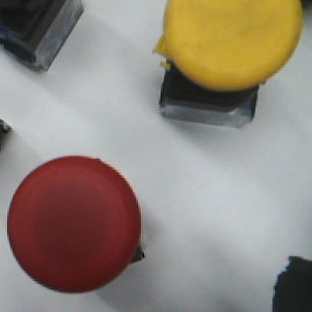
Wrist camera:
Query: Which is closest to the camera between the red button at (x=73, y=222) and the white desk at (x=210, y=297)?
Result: The red button
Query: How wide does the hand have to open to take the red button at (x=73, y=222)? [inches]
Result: 1.5 in
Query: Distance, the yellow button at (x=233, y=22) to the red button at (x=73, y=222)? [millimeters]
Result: 71 mm
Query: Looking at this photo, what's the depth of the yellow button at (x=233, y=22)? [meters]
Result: 0.140 m
